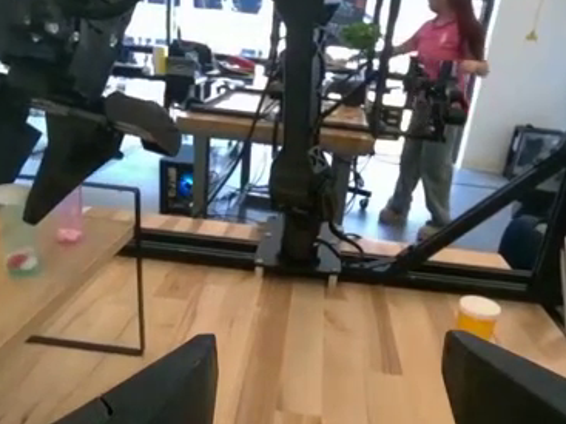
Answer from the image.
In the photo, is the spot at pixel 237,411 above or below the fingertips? below
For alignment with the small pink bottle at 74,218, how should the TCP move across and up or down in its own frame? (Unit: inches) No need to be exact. 7 inches to the left, then 2 inches down
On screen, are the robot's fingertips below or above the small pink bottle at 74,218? below
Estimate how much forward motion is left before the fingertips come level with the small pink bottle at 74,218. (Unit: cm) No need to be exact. 31 centimeters
